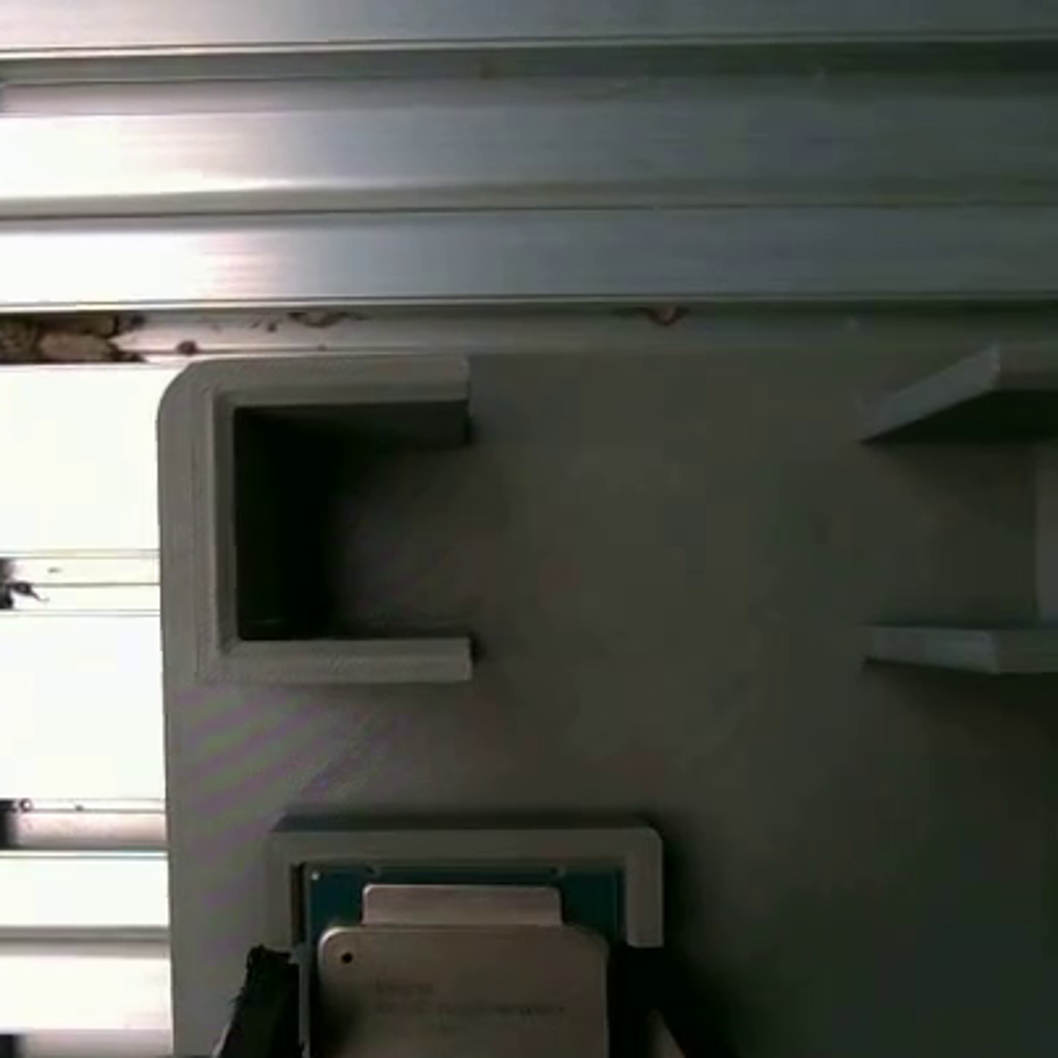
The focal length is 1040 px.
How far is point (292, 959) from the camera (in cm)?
15.1
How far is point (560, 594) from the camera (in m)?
0.160
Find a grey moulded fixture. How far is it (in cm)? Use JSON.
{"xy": [269, 444], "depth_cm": 14.0}
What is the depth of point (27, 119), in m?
0.166
